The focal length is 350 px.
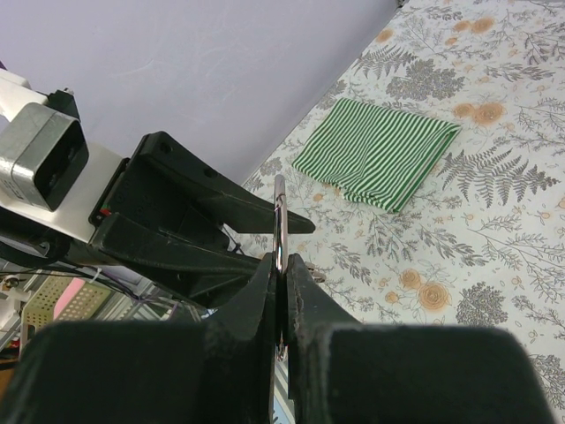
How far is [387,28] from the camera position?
0.803 m

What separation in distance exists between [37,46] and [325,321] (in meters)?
0.724

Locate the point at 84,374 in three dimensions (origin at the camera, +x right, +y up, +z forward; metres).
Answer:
(-0.018, -0.015, 0.031)

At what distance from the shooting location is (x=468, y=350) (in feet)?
0.107

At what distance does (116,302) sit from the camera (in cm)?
91.0

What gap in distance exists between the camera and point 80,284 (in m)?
0.908

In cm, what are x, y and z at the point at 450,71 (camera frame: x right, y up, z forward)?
(30.7, 26.9, 63.7)

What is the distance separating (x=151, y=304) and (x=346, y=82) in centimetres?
72.1

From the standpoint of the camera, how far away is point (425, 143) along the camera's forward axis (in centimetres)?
58.0

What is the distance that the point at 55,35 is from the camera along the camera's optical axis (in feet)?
1.901

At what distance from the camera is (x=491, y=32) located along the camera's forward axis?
0.626 meters

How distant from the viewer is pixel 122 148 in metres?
0.722

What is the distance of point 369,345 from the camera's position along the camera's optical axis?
33 mm

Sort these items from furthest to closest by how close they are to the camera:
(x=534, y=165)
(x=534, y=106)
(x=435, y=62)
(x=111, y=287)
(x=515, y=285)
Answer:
(x=111, y=287), (x=435, y=62), (x=534, y=106), (x=534, y=165), (x=515, y=285)

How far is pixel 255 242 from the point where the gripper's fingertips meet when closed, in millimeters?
575

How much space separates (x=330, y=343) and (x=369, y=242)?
1.807ft

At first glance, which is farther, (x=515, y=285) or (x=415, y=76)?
(x=415, y=76)

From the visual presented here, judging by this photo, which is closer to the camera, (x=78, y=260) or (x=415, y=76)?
(x=78, y=260)

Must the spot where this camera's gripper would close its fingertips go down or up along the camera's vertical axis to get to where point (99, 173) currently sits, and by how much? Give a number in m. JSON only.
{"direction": "up", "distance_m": 0.044}

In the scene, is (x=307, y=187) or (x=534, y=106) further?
(x=307, y=187)

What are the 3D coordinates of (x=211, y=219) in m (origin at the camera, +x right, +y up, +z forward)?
(-0.055, -0.003, 0.258)

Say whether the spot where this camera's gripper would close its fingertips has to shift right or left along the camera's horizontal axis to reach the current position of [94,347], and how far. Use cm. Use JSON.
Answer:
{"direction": "left", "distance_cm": 1.8}

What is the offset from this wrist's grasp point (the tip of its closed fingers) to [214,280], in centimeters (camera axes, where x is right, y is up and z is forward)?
(-4.6, -2.4, 7.9)

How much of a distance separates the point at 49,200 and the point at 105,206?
0.027 metres

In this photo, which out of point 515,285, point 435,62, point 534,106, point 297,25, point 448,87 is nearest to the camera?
point 515,285

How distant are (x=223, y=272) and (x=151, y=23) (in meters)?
0.617

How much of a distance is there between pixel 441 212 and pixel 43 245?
0.494m
